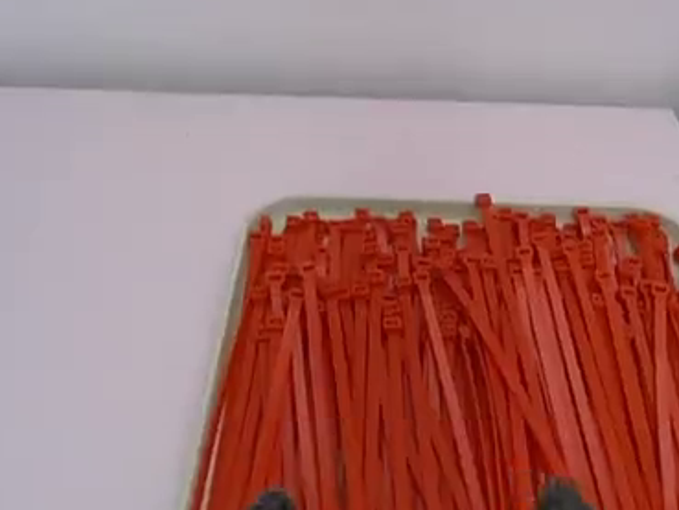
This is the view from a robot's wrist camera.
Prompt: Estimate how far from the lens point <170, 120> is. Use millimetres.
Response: approx. 516 millimeters

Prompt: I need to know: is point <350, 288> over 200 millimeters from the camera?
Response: yes

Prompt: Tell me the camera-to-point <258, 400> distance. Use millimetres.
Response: approx. 338 millimeters

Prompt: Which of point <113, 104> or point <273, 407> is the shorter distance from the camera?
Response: point <273, 407>

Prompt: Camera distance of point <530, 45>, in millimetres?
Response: approx. 521 millimeters

